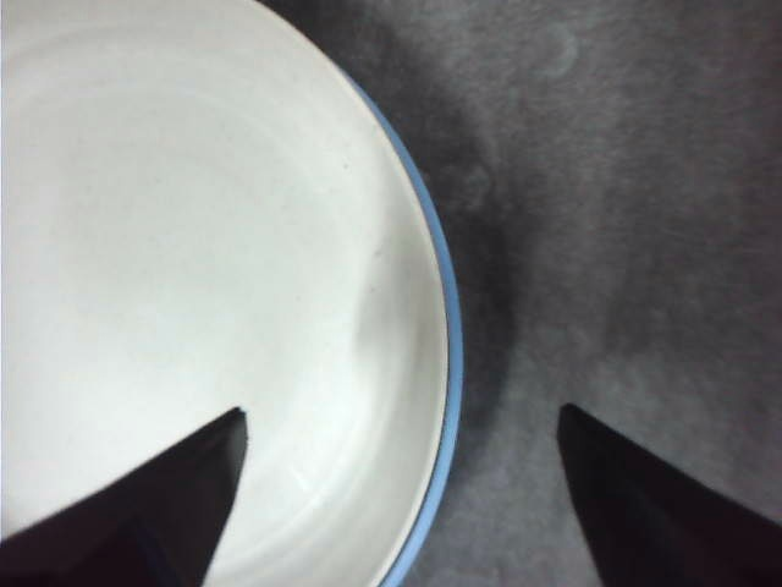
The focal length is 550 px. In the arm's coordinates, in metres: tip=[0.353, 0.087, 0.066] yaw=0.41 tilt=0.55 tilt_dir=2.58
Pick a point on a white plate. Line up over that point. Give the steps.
White plate: at (224, 241)
Spot straight below the gripper: (427, 413)
Gap right in the image ~ -0.069 m
Gap up in the image ~ 0.049 m
Image right, in the arm's axes = (cos(yaw), sin(yaw)) = (cos(0.41), sin(0.41)) = (0.917, 0.399)
Image up, in the arm's axes = (-sin(yaw), cos(yaw)) = (-0.399, 0.917)
Move = gap right * image right + gap up * image up = -0.069 * (0.917, 0.399) + 0.049 * (-0.399, 0.917) = (-0.083, 0.017) m
New position = tip + move = (0.353, 0.087) + (-0.083, 0.017) = (0.270, 0.104) m
Distance to move = sqrt((-0.083)**2 + 0.017**2) = 0.085 m
Lined up before the move (within 0.02 m)? 0.085 >= 0.02, so no
